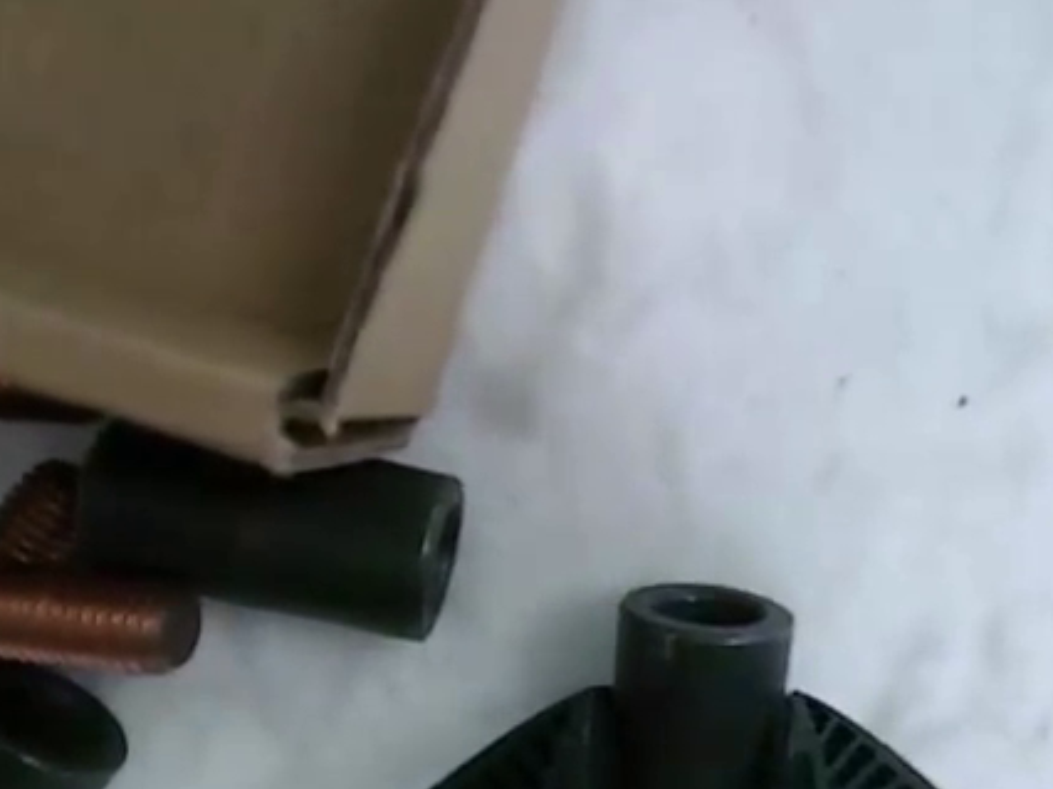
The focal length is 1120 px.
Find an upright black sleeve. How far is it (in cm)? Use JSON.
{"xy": [700, 669], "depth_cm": 11.1}
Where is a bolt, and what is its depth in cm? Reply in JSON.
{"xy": [53, 612], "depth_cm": 10.7}
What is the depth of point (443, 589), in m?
0.124
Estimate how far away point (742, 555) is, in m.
0.130
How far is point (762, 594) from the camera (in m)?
0.130
